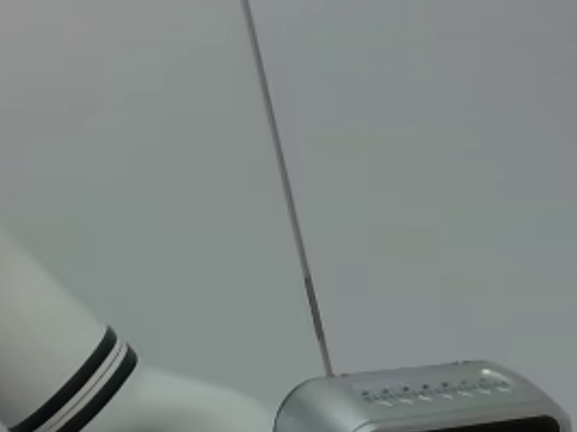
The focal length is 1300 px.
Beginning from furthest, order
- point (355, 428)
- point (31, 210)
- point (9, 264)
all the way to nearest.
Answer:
point (31, 210) → point (9, 264) → point (355, 428)

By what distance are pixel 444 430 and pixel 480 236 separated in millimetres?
451

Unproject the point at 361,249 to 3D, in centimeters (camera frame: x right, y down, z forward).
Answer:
(4.8, 2.2, 85.8)

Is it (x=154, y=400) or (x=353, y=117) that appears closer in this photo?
(x=154, y=400)

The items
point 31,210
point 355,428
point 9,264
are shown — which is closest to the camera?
point 355,428

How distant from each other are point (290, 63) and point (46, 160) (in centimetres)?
16.7

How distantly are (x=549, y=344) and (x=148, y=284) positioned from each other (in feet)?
0.900

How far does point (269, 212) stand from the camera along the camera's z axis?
33.37 inches

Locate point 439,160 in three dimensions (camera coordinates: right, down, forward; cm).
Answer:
(10.0, -3.6, 86.3)

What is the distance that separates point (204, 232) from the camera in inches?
33.15

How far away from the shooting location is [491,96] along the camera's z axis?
34.08 inches

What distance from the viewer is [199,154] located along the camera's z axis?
2.752ft

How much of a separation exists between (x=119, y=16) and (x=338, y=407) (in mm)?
450

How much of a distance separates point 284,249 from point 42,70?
190 mm

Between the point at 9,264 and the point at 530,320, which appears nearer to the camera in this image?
the point at 9,264

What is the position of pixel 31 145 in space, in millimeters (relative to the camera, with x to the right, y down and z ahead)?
(-161, -44, 824)

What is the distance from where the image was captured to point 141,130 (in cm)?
83.3

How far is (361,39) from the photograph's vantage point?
85.0cm

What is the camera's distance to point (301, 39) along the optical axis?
84.4 centimetres

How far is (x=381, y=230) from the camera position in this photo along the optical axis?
860mm

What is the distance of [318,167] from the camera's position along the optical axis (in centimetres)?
85.1

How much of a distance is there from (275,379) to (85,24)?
0.257 meters
